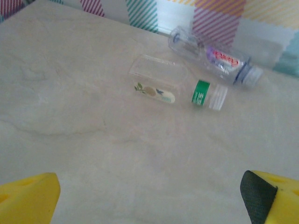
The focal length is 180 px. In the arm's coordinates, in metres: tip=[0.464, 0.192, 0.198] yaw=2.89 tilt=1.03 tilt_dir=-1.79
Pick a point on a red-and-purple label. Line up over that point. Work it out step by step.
Red-and-purple label: at (212, 58)
Spot straight below the gripper: (158, 212)
Error right in the picture ≈ 0.105 m
Error up in the picture ≈ 0.230 m
Picture right, in the arm's axes = (cos(yaw), sin(yaw)) = (cos(2.89), sin(2.89)) = (-0.969, 0.249)
Picture up, in the arm's axes = (-sin(yaw), cos(yaw)) = (-0.249, -0.969)
Move = error right × picture right + error up × picture up = 0.105 × (-0.969, 0.249) + 0.230 × (-0.249, -0.969) = (-0.159, -0.197) m
New position = tip + move = (0.464, 0.192) + (-0.159, -0.197) = (0.305, -0.005) m
Distance to move = √((-0.159)² + (-0.197)²) = 0.253 m
Lined up to begin with (within 0.02 m)? 0.253 ≥ 0.02, so no
